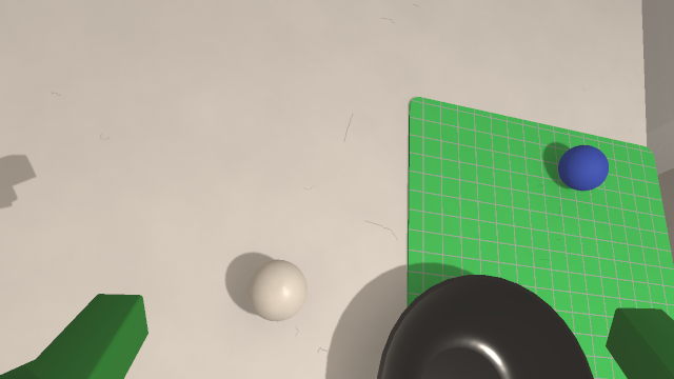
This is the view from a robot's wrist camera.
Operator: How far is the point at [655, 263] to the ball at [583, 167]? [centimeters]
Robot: 12.0
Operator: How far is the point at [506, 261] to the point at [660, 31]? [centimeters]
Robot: 123.4
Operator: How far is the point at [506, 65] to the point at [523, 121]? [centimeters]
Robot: 6.0
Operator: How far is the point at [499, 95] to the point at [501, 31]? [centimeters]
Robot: 7.5
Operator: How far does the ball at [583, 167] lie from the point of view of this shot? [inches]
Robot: 17.1
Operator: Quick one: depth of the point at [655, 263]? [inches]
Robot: 18.4
